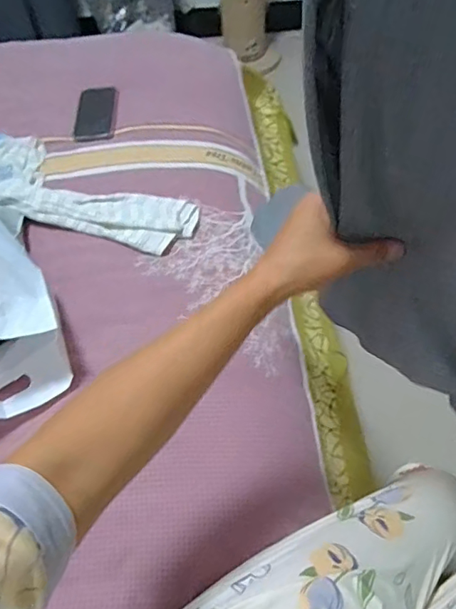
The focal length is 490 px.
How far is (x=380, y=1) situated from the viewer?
251 mm

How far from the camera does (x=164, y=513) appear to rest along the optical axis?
569 mm

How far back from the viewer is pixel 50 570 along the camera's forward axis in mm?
280

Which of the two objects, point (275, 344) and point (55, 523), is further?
point (275, 344)

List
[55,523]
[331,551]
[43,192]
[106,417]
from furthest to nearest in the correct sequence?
1. [43,192]
2. [331,551]
3. [106,417]
4. [55,523]

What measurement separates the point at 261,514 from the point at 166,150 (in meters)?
0.725

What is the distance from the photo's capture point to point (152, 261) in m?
0.809

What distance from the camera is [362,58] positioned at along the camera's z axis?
0.913ft

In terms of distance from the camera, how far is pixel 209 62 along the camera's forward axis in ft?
3.890

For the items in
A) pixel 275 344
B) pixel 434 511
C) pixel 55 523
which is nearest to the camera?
pixel 55 523

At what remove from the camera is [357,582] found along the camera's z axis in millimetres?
470

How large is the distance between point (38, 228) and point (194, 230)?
0.268m

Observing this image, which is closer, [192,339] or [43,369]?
[192,339]

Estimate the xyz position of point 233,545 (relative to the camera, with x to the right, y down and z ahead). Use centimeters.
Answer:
(0.6, 28.8, 55.3)

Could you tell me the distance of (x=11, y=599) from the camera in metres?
0.242

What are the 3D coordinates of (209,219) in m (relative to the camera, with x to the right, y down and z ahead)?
(-0.031, -0.140, 0.875)

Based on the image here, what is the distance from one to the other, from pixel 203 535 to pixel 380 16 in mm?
526

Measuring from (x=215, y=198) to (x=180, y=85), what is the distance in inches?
10.95

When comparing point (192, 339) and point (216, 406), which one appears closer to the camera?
point (192, 339)

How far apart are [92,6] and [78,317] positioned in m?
2.000

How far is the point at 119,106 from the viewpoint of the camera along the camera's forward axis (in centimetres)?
111.2

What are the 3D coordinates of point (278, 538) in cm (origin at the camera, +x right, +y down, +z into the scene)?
(6.1, 28.5, 56.4)

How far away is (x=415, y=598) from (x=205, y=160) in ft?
2.715
